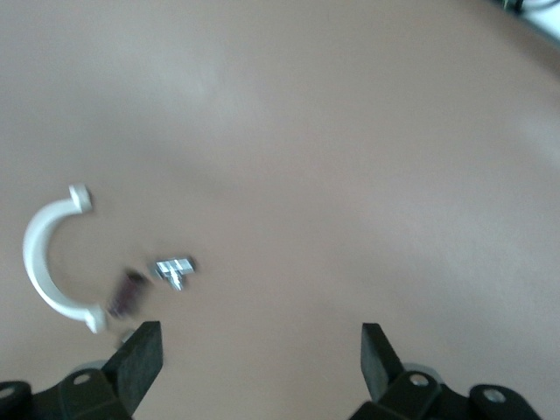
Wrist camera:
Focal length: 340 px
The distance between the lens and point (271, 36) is 17.2 in.
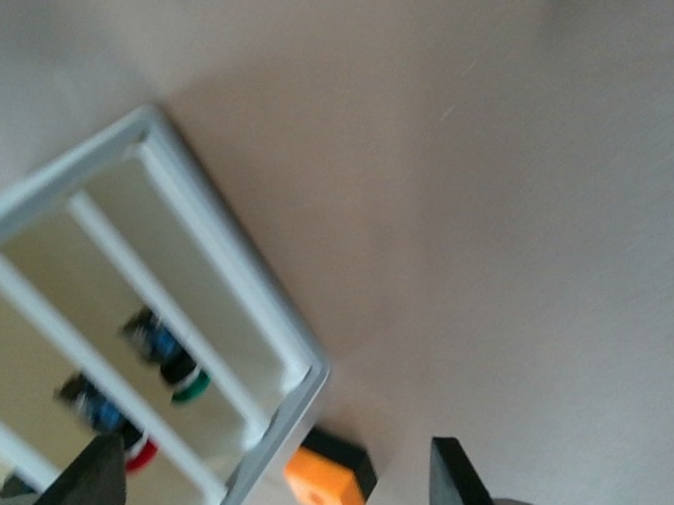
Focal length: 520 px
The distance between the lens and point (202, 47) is 12.7 in.
